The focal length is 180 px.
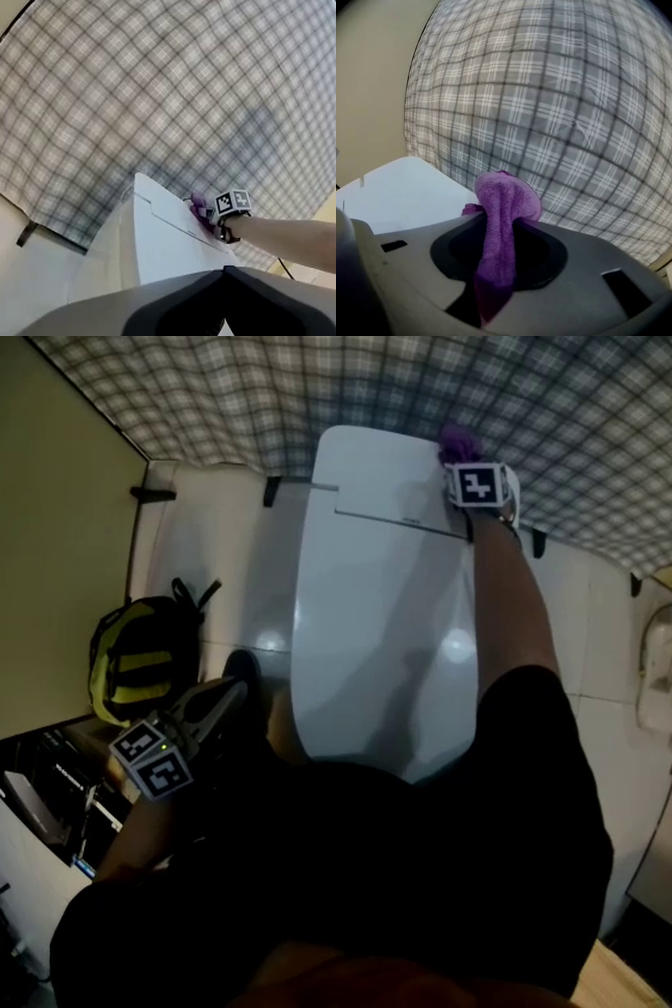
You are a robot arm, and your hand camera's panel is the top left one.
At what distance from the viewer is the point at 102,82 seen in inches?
23.38

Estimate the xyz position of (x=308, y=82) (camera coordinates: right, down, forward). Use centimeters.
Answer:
(67.1, -45.8, 68.7)

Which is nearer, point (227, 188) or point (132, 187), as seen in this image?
point (132, 187)

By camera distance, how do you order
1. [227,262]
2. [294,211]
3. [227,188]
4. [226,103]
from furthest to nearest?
[294,211] > [227,188] > [226,103] > [227,262]

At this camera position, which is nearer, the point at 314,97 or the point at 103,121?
the point at 103,121

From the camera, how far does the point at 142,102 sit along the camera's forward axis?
62.6 centimetres

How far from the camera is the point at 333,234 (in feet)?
0.800

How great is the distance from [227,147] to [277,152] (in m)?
0.299

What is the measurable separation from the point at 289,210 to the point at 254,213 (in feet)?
1.090

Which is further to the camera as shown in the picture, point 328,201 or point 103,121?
point 328,201

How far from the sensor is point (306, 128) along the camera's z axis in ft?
2.564

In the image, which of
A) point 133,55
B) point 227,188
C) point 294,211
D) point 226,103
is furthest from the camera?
point 294,211

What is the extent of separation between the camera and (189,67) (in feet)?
2.010

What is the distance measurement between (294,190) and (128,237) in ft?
3.437

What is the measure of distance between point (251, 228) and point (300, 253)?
141 mm

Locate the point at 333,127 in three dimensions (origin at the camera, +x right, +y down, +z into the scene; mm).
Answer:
(1032, -295, 823)

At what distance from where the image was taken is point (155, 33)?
566mm

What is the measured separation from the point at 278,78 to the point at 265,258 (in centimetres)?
122.8

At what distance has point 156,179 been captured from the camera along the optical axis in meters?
0.722

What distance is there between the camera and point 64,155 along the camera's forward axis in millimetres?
634

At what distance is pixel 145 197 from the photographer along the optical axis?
455mm

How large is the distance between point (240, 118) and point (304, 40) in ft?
1.785

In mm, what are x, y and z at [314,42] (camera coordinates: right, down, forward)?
(674, -671, 615)
